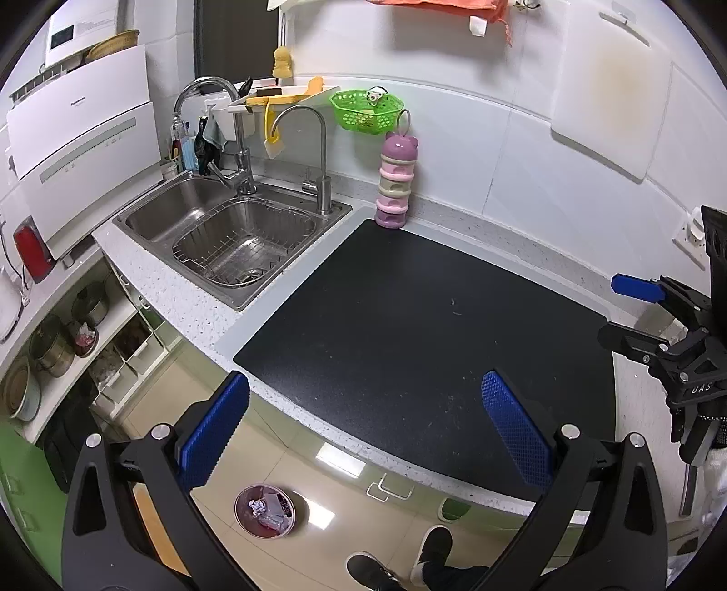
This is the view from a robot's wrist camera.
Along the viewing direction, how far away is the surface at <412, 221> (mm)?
670 mm.

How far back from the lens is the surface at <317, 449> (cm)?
100.9 cm.

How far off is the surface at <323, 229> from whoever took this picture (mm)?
612 mm.

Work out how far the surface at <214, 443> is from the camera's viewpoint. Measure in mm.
75 mm.

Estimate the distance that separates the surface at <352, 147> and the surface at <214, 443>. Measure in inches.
27.9 in.

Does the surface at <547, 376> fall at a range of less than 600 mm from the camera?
Yes.

